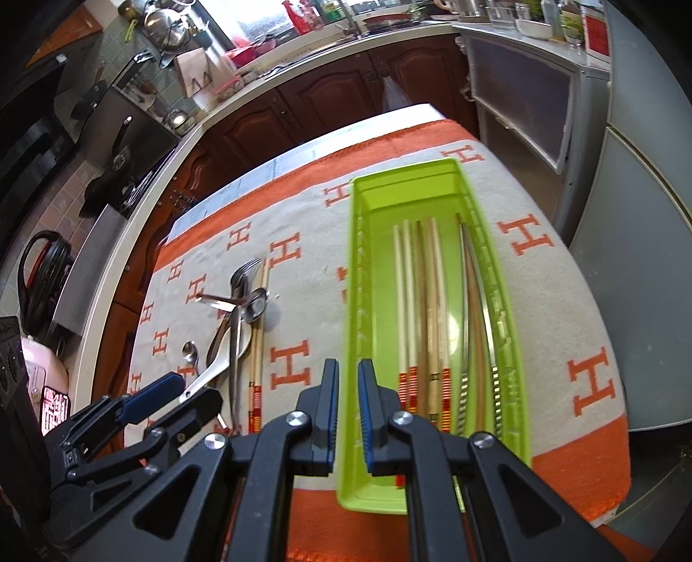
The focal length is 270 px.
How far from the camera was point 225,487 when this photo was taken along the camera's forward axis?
56 millimetres

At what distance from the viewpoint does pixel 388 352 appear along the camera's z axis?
0.710 ft

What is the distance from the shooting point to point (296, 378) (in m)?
0.239

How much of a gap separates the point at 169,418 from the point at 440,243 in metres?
0.255

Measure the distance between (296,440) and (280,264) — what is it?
0.268m

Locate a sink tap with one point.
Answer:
[347,12]

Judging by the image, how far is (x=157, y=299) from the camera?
1.393ft

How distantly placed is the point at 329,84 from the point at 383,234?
88.9 cm

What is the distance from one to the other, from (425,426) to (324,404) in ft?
0.115

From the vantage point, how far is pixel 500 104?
58.7cm

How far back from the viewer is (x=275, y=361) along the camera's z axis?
0.841 ft

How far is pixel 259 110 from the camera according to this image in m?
0.809

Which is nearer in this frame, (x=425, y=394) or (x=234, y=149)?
(x=425, y=394)

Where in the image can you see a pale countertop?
(303, 64)

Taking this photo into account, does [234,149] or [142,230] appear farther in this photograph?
[234,149]

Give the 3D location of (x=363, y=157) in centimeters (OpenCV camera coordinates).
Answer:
(2.6, -21.6, 36.4)

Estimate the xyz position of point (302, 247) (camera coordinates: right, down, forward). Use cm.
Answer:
(-5.4, -6.1, 31.6)

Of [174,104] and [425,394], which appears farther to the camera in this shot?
[174,104]

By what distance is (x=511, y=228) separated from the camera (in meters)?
0.221
